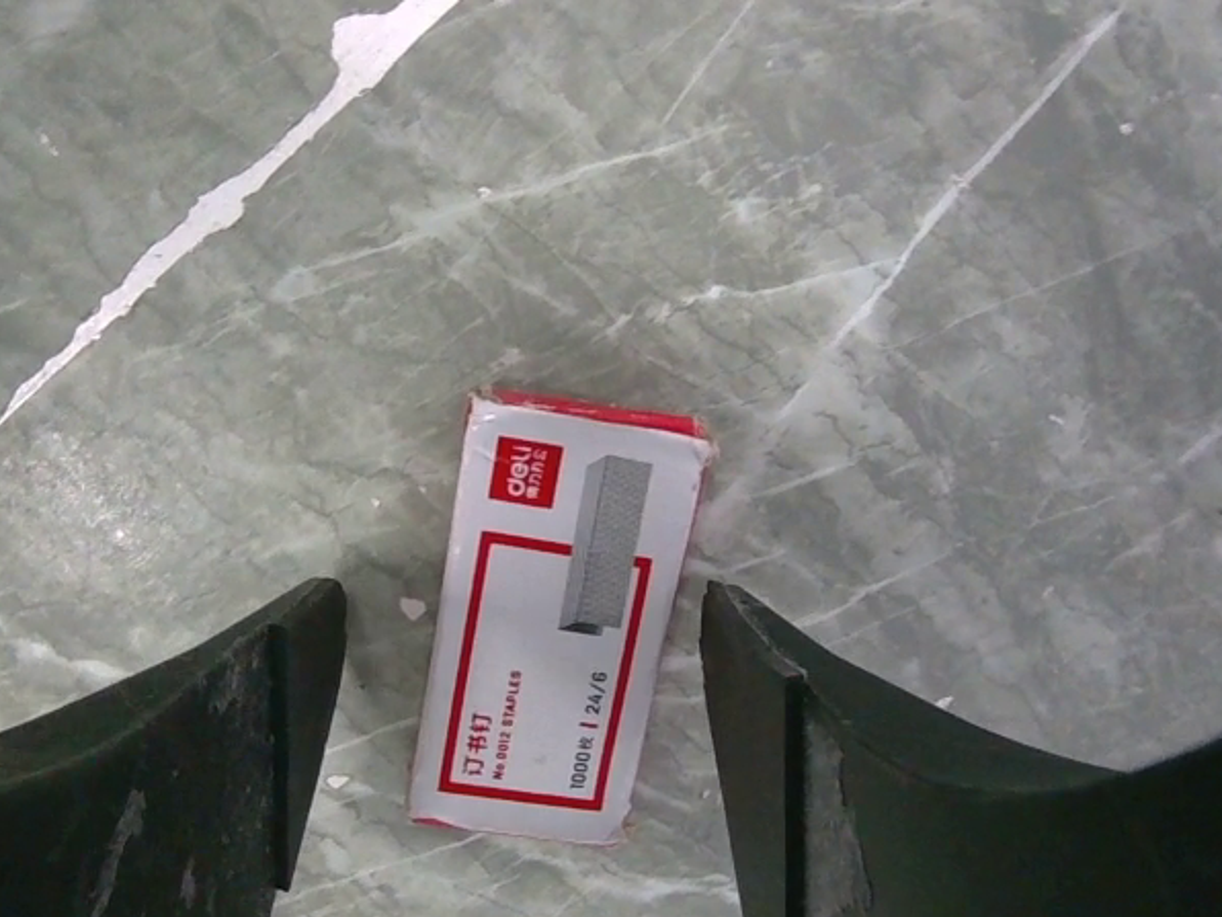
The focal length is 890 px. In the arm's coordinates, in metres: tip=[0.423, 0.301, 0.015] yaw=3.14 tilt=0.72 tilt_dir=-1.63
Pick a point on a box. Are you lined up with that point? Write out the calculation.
Box: at (579, 491)
Where the gripper would land if lowered straight down: (521, 599)
Gap right in the picture ≈ 0.010 m
Gap up in the picture ≈ 0.019 m
Picture right, in the arm's axes = (cos(yaw), sin(yaw)) = (cos(3.14), sin(3.14)) = (-1.000, 0.002)
Picture up, in the arm's axes = (-sin(yaw), cos(yaw)) = (-0.002, -1.000)
Move = gap right × picture right + gap up × picture up = 0.010 × (-1.000, 0.002) + 0.019 × (-0.002, -1.000) = (-0.010, -0.019) m
Goal = tip + move = (0.423, 0.301) + (-0.010, -0.019) = (0.413, 0.282) m
Length of the move = √((-0.010)² + (-0.019)²) = 0.021 m
Lined up (within 0.02 m)? 0.021 ≥ 0.02, so no
